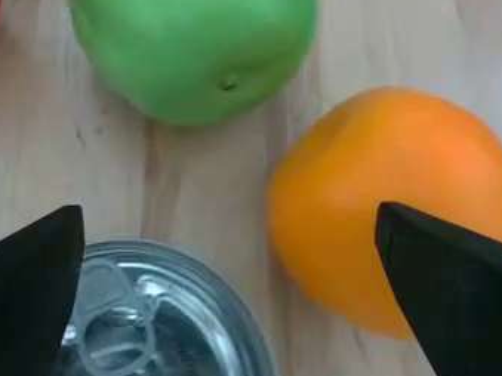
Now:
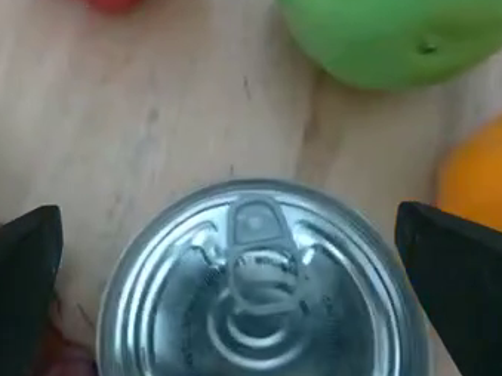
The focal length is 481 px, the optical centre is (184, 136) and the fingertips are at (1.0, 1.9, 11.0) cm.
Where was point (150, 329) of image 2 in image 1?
out of view
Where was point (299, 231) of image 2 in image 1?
[142, 286]
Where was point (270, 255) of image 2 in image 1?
[117, 315]
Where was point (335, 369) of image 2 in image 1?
out of view
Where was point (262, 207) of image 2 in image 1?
[102, 271]
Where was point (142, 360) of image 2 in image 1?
out of view
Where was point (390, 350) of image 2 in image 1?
out of view
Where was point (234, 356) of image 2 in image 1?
out of view
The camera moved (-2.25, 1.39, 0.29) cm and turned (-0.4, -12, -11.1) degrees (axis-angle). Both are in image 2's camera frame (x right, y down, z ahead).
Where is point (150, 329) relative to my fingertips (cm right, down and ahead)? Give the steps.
In image 1: out of view, so can't triangulate
Depth by eye: about 12.0 cm
Right of the camera = (x - centre x) * depth / focal length = (150 - 184) * 12.0 / 481 = -0.8 cm
Down from the camera = (y - centre y) * depth / focal length = (329 - 136) * 12.0 / 481 = 4.8 cm
Offset = (right, down, depth) - fingertips = (-0.8, 4.8, 12.0) - (1.0, 1.9, 11.0) = (-1.8, 2.9, 1.0) cm
Between the fingers? no
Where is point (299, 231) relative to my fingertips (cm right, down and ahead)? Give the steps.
In image 1: (142, 286)
Lens distortion: small
With the camera's turn undone = (142, 286) rotated by (0.4, 12, 11.1) degrees = (215, 281)
Disparity in x = 215 - 299 = -84 px
Pixels from centre = 215 - 184 = 31 px
Depth = (focal length * move right - pixels from centre * move ahead) / disparity = (481 * (-2.25) - 31 * 0.29) / (-84) = (-1082.25 - 8.99) / (-84) = -1091.24 / (-84) = 13.0 cm
Right of the camera = (x - centre x) * depth / focal length = (299 - 184) * 13.0 / 481 = 3.1 cm
Down from the camera = (y - centre y) * depth / focal length = (231 - 136) * 13.0 / 481 = 2.6 cm
Offset = (right, down, depth) - fingertips = (3.1, 2.6, 13.0) - (1.0, 1.9, 11.0) = (2.1, 0.7, 2.0) cm
Between the fingers? no
